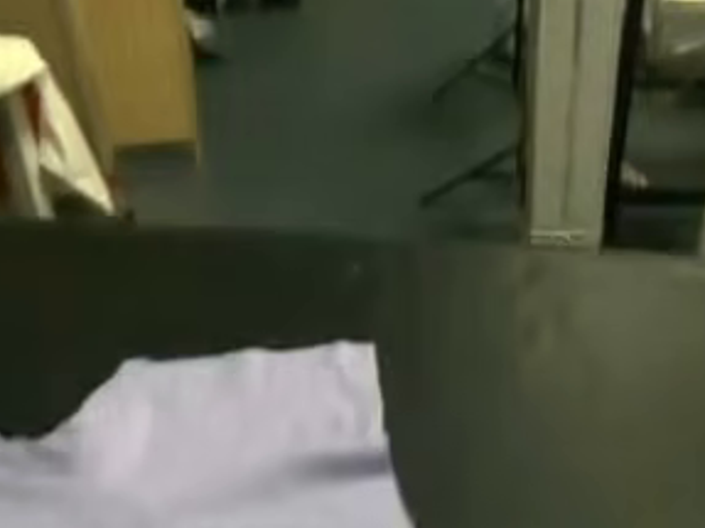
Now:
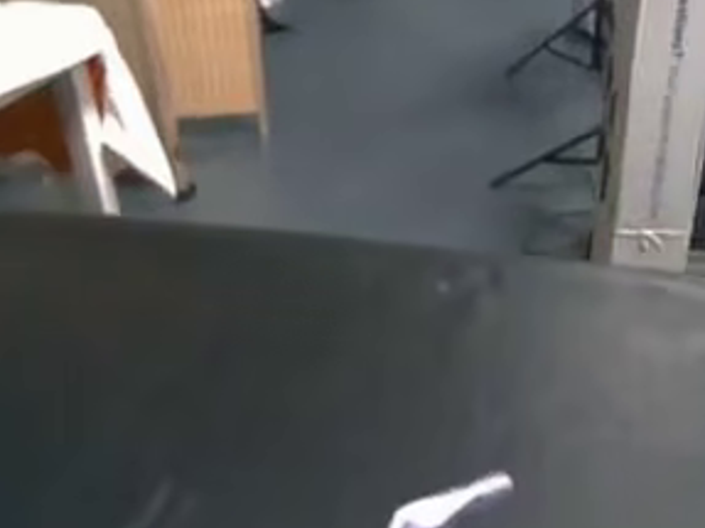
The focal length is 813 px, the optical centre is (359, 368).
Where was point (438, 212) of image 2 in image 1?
[371, 229]
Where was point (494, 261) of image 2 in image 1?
[405, 245]
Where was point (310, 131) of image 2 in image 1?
[245, 156]
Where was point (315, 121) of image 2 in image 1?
[249, 146]
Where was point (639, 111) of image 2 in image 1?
[546, 122]
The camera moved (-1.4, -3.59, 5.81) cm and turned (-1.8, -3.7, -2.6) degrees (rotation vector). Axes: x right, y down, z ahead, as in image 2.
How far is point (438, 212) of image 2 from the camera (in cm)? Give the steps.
Same point in image 1: (371, 229)
Lens distortion: small
Corrected for the turn = (371, 229) rotated by (1.8, 3.7, 2.6) degrees = (431, 204)
Disparity in y = 204 - 212 = -8 px, too small to triangulate
Depth by eye: about 230.2 cm
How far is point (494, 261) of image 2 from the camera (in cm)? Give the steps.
Same point in image 1: (405, 245)
Lens distortion: small
Corrected for the turn = (405, 245) rotated by (1.8, 3.7, 2.6) degrees = (465, 221)
Disparity in y = 221 - 261 = -40 px
Pixels from centre = 221 - 368 = -147 px
Depth = (focal length * move down - pixels from centre * move ahead) / disparity = (813 * (-3.59) - (-147) * 5.81) / (-40) = (-2918.67 - (-854.07)) / (-40) = -2064.6 / (-40) = 51.6 cm
